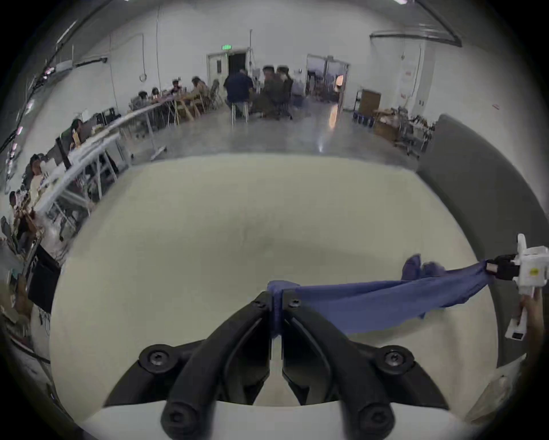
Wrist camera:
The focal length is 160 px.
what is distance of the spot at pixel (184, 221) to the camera 463 millimeters
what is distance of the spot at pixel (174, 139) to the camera 2370 millimeters
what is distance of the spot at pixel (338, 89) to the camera 4895 millimeters
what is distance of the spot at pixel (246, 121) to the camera 2967 millimeters
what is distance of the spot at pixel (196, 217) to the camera 478 millimeters
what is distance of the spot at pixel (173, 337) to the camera 245 millimeters
